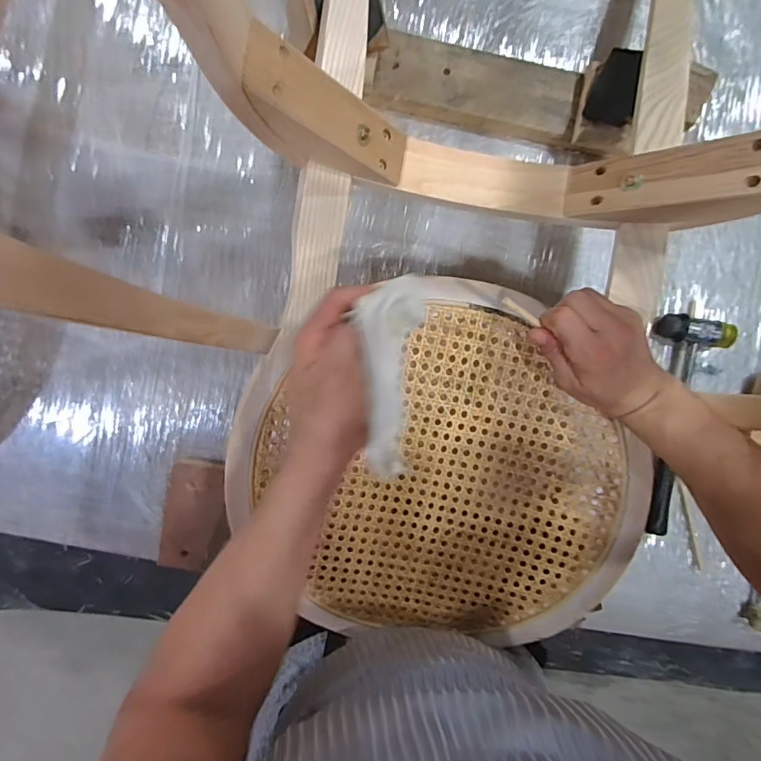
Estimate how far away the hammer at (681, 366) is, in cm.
59.1
